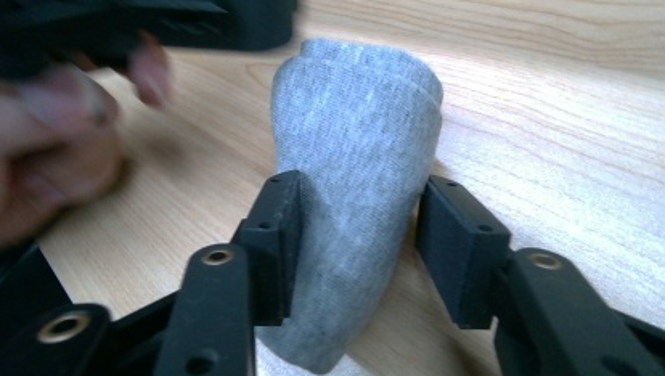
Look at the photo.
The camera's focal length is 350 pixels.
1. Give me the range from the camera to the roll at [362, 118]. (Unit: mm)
88 millimeters.
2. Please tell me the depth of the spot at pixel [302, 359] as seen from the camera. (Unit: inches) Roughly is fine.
3 inches.
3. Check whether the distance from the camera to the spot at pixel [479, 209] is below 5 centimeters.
No.
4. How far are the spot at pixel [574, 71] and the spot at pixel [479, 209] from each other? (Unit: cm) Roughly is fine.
8 centimeters.
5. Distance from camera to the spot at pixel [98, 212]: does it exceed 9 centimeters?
Yes.
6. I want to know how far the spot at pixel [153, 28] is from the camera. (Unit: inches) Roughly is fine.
4 inches.
